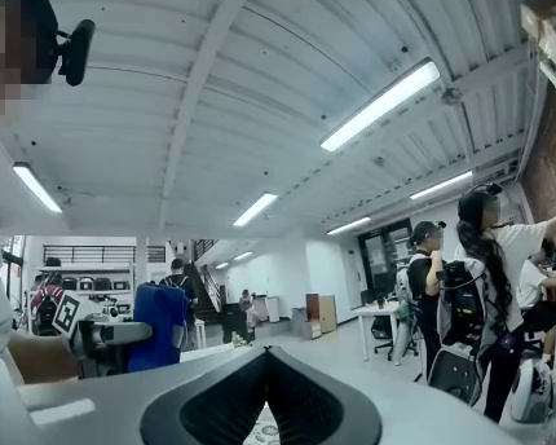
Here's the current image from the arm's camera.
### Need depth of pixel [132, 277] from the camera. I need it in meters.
I'd say 2.859 meters.

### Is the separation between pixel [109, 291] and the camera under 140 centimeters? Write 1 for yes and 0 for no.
0

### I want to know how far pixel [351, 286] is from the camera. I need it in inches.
207.7 inches from the camera.

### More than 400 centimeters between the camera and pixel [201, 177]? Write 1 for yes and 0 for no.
0

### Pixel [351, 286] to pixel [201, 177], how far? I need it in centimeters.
Approximately 481.9 centimeters.

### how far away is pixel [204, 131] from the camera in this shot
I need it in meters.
Somewhere near 1.923 meters.

